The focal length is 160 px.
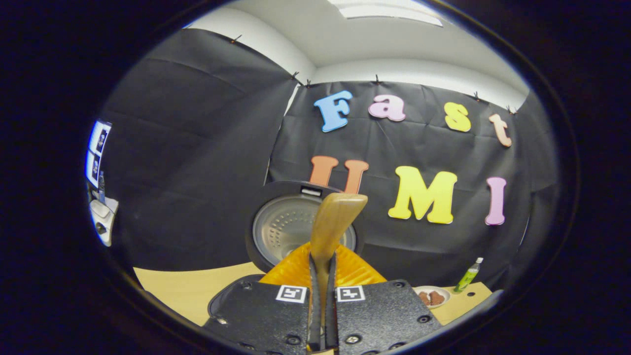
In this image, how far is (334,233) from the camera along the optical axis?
10.5 cm

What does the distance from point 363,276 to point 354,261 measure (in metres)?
0.022

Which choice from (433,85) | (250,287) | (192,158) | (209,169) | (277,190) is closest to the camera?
(250,287)

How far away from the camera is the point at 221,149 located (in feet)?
2.333

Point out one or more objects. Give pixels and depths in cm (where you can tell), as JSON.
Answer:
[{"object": "small dish", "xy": [431, 298]}, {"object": "green bottle", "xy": [471, 275]}, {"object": "wooden spoon", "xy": [337, 217], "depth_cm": 10.2}, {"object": "raised lid", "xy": [283, 231], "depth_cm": 22.7}]

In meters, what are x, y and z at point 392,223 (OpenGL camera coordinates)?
(0.361, -0.233, -0.685)

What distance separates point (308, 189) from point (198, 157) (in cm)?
73.3

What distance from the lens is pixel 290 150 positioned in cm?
95.5

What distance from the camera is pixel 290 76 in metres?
0.986

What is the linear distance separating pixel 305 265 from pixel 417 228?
2.464 feet

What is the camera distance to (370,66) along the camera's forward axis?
1518mm

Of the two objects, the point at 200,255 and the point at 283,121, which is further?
the point at 283,121

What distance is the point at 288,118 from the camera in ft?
3.363

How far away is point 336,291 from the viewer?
6.4 cm

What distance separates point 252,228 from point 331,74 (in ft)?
7.679

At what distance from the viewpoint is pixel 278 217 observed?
21.8 cm

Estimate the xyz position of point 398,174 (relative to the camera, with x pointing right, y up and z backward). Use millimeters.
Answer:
(411, 33, -738)

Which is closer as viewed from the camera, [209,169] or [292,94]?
[209,169]
